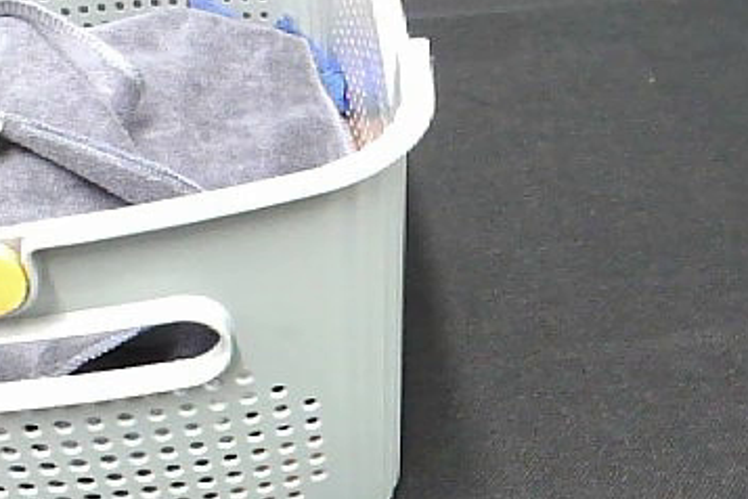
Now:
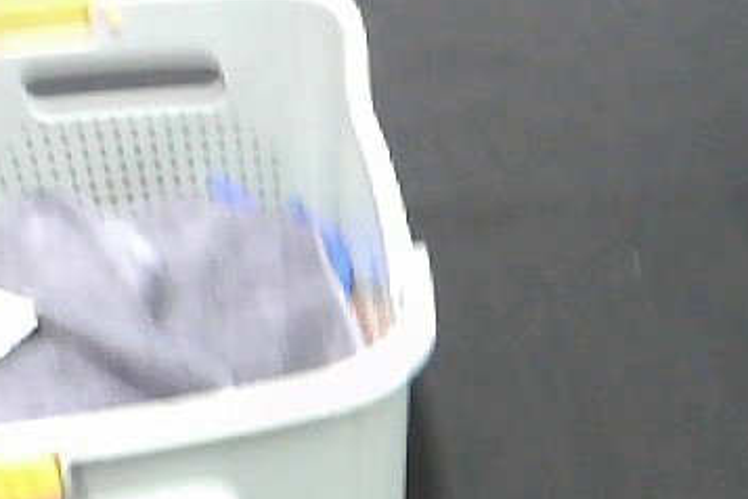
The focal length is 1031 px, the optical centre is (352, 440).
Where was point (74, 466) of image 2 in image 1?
[36, 255]
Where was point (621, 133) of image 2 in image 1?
out of view
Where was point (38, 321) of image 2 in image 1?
[2, 128]
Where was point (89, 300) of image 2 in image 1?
[57, 107]
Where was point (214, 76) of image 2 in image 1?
out of view
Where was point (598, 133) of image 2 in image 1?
out of view
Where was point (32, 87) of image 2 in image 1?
out of view
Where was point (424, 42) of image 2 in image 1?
out of view
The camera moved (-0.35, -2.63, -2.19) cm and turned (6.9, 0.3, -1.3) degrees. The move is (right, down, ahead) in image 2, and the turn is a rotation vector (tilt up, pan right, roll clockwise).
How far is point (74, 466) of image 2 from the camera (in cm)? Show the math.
Same point in image 1: (36, 255)
Lens distortion: small
Without the rotation = (36, 255) rotated by (-6.9, -0.3, 1.3) degrees = (38, 374)
Shift in y = 374 - 466 = -92 px
Pixels from centre = 374 - 440 = -66 px
Depth = (focal length * move down - pixels from centre * move ahead) / shift = (1031 * (-2.63) - (-66) * (-2.19)) / (-92) = (-2711.53 - 144.54) / (-92) = -2856.07 / (-92) = 31.0 cm
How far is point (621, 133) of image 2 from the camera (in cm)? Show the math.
Same point in image 1: out of view, so can't triangulate
Depth by eye: about 82.5 cm
